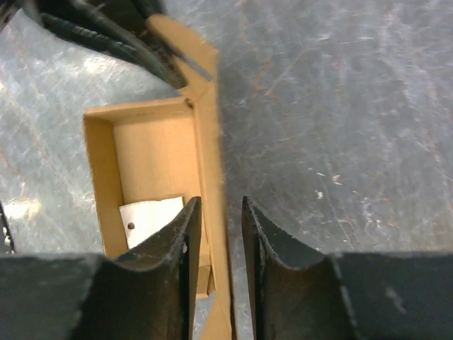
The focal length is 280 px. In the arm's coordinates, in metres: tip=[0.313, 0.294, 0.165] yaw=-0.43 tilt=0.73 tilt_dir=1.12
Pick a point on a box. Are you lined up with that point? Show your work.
Box: pixel (153, 150)
Spot straight below the gripper: (219, 165)
Offset right in the picture ≈ -0.070 m
Offset up in the picture ≈ 0.018 m
Picture right, in the arm's axes = (cos(yaw), sin(yaw)) = (cos(-0.43), sin(-0.43)) = (0.909, -0.417)
Picture up, in the arm's axes = (-sin(yaw), cos(yaw)) = (0.417, 0.909)
Move = offset right × picture right + offset up × picture up = -0.070 × (0.909, -0.417) + 0.018 × (0.417, 0.909) = (-0.056, 0.046) m
New position = tip + move = (0.313, 0.294) + (-0.056, 0.046) = (0.257, 0.340) m
Length of the move = √((-0.056)² + 0.046²) = 0.072 m
Lined up (within 0.02 m)? 0.072 ≥ 0.02, so no
